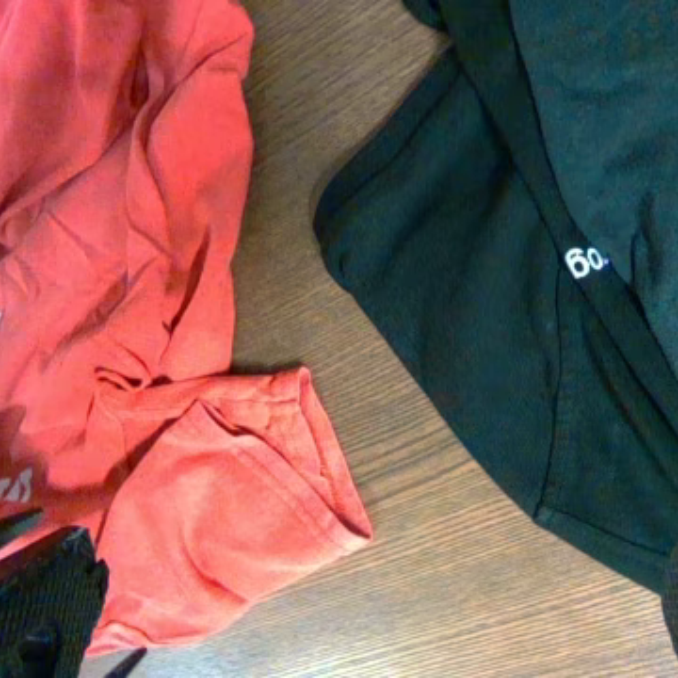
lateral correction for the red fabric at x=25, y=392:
left
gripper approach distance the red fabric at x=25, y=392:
8.2in
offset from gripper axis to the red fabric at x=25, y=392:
7.5in left, 3.5in down
